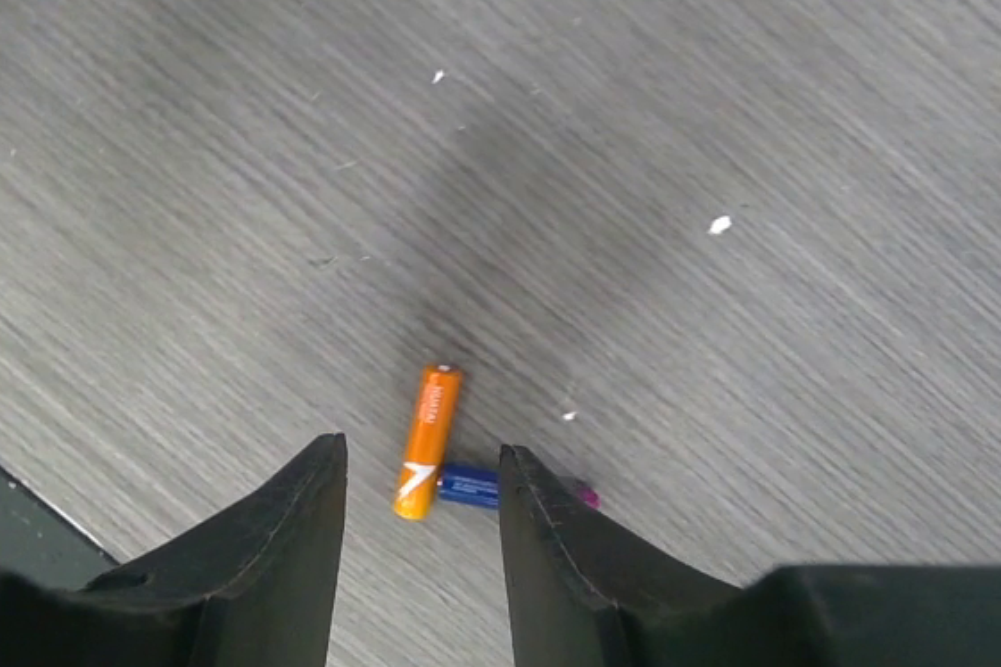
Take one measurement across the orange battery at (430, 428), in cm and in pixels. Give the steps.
Physical span ≈ 4.3 cm
Endpoints: (410, 519), (444, 366)
Span in pixels = √((444 - 410)² + (519 - 366)²) = 157 px
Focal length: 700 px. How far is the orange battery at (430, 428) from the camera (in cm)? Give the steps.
Distance = focal length × physical span / span in pixels = 700 × 4.3 / 157 = 19.2 cm
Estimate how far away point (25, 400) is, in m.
0.209
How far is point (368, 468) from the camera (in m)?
0.200
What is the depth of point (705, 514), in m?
0.191
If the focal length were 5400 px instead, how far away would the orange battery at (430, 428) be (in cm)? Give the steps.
Distance = focal length × physical span / span in pixels = 5400 × 4.3 / 157 = 147.9 cm
